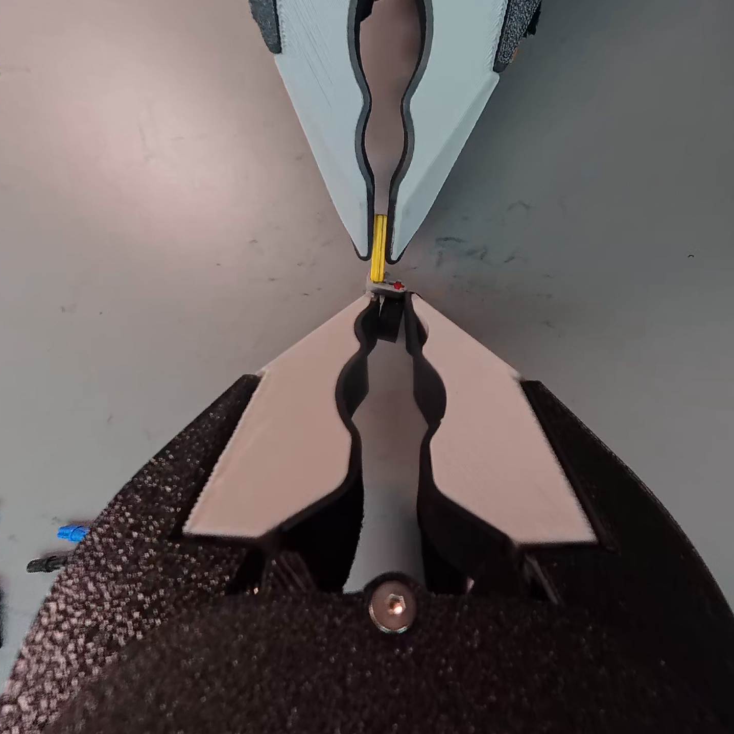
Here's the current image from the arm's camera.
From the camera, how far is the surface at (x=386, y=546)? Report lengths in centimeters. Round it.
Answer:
About 16 centimeters from the camera.
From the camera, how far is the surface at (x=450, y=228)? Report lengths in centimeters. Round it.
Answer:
About 17 centimeters from the camera.
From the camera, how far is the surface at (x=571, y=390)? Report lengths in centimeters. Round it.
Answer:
About 15 centimeters from the camera.
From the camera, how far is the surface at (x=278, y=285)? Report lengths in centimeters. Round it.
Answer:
About 18 centimeters from the camera.
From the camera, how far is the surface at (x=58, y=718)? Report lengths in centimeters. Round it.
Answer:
About 5 centimeters from the camera.
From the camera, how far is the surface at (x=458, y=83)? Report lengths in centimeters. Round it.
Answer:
About 11 centimeters from the camera.
